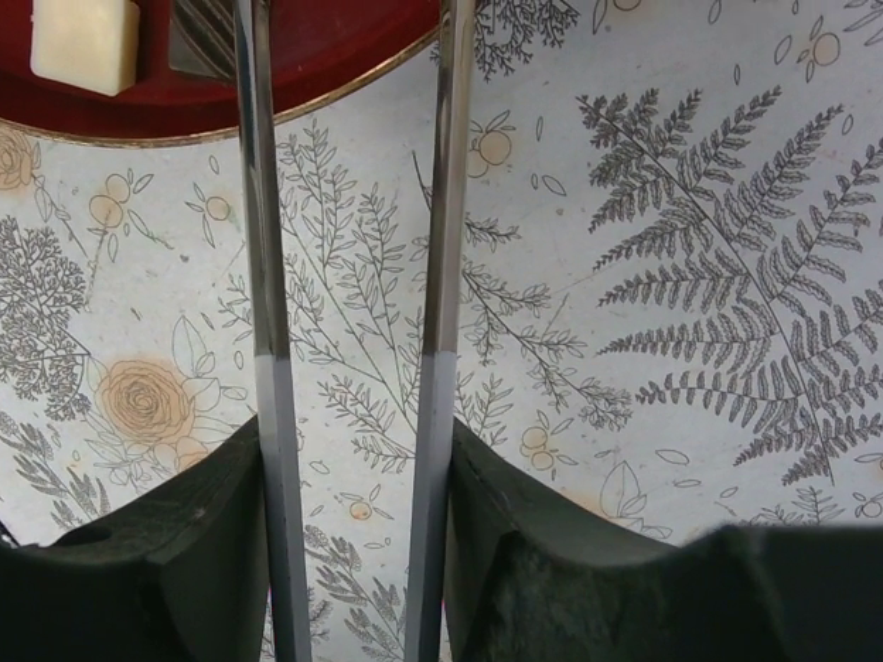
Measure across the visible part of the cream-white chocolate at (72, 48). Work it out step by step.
Physical size: about 3.0 cm
Edge pixels: (31, 48), (136, 48)
Size in the image = 136 - 31 = 105 px
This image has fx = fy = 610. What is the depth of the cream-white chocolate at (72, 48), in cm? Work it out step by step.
Distance from the camera = focal length * physical size / size in the image = 610 * 3.0 / 105 = 17.4 cm
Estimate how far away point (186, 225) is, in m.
0.214
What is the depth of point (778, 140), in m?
0.175
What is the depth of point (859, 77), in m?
0.166
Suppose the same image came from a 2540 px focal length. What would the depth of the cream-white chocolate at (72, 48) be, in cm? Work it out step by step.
Distance from the camera = focal length * physical size / size in the image = 2540 * 3.0 / 105 = 72.6 cm
